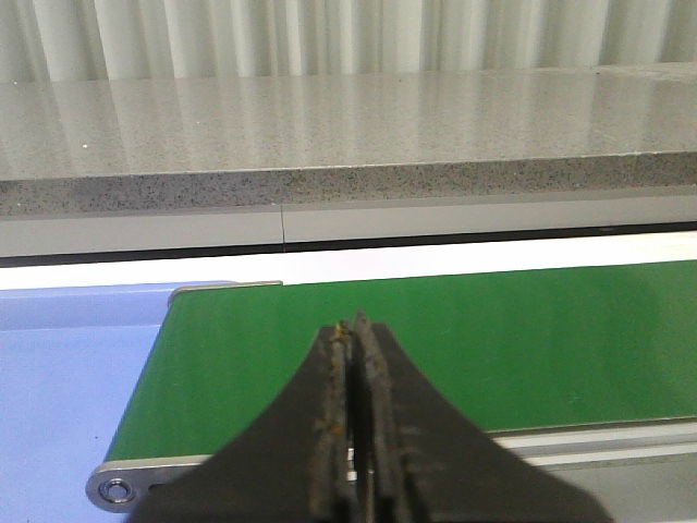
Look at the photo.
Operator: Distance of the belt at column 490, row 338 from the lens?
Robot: 319 mm
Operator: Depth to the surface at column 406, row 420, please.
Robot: 78 mm
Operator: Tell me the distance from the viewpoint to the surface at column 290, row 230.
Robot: 574 mm
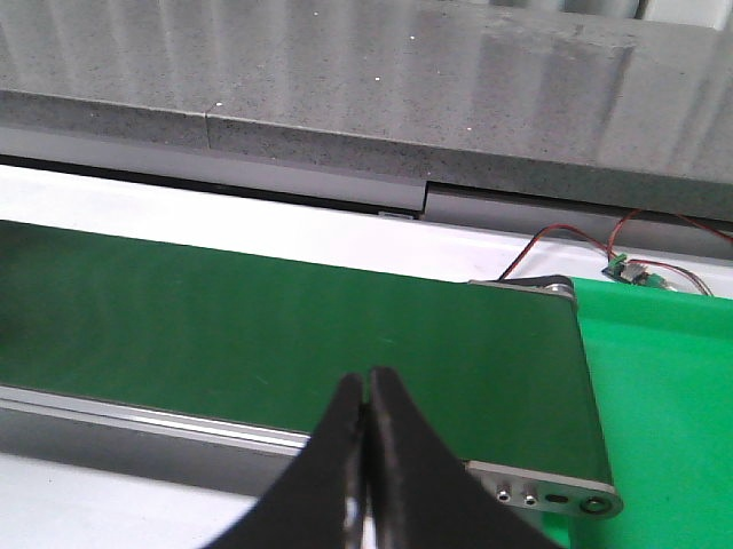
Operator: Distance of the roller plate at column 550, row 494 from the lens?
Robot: 297 mm
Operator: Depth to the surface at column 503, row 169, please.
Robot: 545 mm
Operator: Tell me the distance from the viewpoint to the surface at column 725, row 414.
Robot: 417 mm
